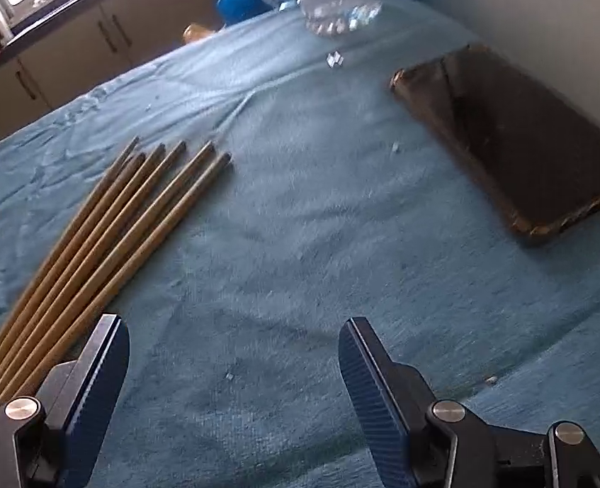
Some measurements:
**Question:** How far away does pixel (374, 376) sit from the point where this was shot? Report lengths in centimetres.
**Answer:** 9.3

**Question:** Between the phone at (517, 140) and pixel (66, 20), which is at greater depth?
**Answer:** pixel (66, 20)

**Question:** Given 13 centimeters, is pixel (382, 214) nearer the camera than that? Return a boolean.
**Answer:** False

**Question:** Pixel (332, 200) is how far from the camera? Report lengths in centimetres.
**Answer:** 22.4

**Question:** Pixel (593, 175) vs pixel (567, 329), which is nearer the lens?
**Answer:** pixel (567, 329)

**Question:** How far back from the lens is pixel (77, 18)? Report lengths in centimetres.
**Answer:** 117.1

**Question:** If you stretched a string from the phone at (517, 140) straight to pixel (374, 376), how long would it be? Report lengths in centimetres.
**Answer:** 16.3

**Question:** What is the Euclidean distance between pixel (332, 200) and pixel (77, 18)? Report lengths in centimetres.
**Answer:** 140.7

